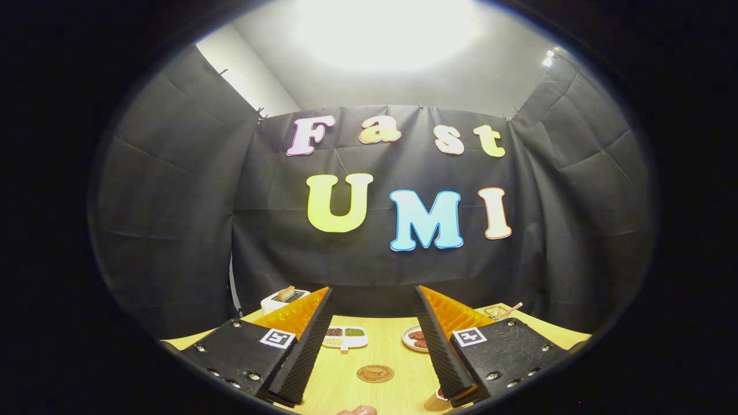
I want to know how far the plate near (x=415, y=338) is from the camera. (Unit: centimetres)
=> 48.8 centimeters, roughly.
Compared with the surface at (x=489, y=101), is the surface at (x=462, y=239) closer to the camera? Answer yes or no.
=> yes
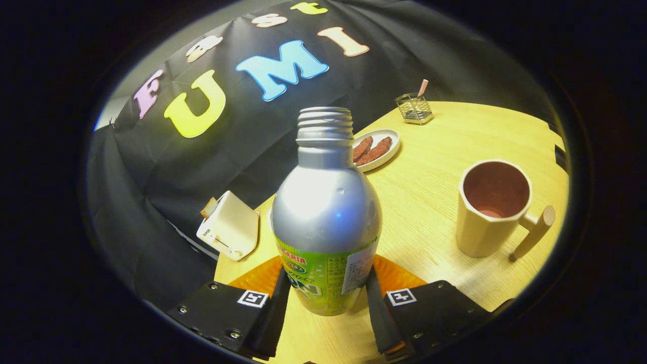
I want to know how far the surface at (x=362, y=180) is from the camera. (Unit: centimetres)
=> 8.5 centimeters, roughly.
Compared with the light wood tabletop near (x=434, y=167), is the orange coaster near (x=257, y=277) closer to the camera? Answer yes or no.
=> yes
